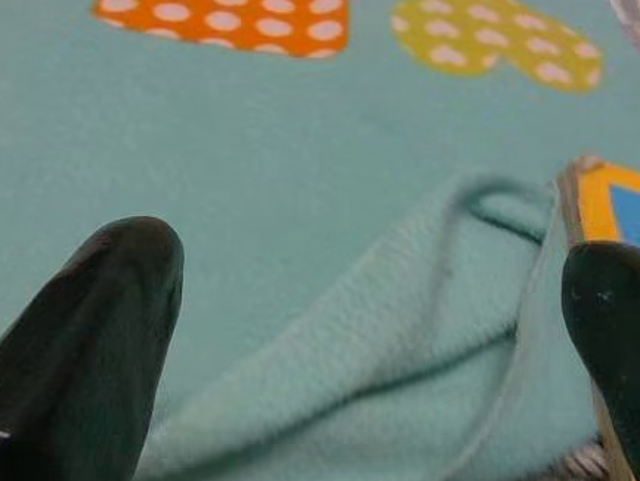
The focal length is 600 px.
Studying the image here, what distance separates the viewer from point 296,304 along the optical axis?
200 mm

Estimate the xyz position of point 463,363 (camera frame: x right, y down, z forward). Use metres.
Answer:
(0.046, 0.039, 0.190)

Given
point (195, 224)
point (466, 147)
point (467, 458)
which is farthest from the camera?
point (466, 147)

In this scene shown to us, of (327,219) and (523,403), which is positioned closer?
(523,403)

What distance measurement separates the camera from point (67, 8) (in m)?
0.303

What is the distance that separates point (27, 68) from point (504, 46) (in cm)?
25.3

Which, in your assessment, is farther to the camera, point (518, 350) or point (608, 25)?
point (608, 25)

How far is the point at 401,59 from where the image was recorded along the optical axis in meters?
0.317

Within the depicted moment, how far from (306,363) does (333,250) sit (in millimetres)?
52

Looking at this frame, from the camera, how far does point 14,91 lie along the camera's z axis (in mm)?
257

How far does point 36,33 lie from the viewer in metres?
0.285

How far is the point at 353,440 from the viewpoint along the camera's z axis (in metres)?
0.173

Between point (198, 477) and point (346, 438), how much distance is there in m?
0.043

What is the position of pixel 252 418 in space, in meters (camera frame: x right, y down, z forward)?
(-0.019, 0.050, 0.170)

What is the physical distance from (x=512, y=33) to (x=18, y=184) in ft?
0.930

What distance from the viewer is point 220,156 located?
0.248 m

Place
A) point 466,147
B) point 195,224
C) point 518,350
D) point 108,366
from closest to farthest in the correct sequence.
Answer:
point 108,366
point 518,350
point 195,224
point 466,147

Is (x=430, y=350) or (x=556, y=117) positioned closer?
(x=430, y=350)

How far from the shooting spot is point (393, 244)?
0.210 metres

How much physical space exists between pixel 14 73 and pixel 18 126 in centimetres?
3.7

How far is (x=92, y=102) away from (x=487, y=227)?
0.573 ft

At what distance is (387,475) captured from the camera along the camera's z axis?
6.63 inches

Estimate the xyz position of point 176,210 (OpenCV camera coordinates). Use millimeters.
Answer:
(-53, -11, 225)
